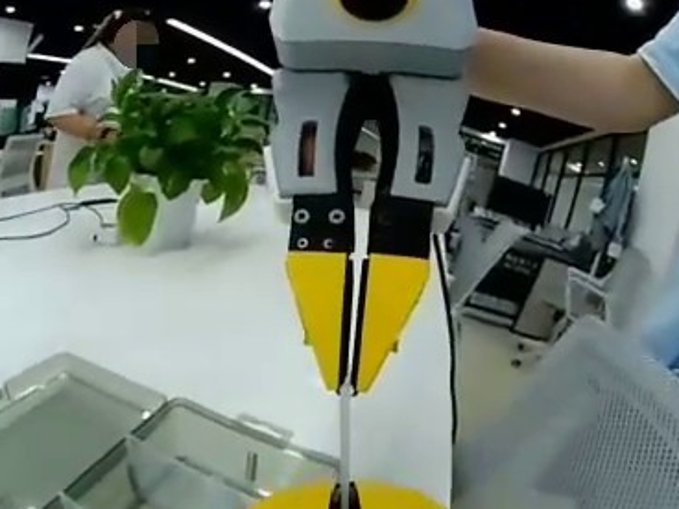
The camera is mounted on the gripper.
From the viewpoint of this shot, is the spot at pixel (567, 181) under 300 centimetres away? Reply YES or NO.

NO.

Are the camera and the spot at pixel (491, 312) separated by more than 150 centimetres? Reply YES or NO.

YES.

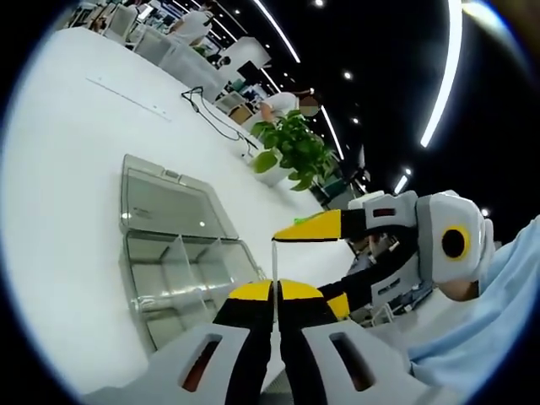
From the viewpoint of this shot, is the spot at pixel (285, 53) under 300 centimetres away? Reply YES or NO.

NO.

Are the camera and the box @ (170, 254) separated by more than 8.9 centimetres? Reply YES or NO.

YES.

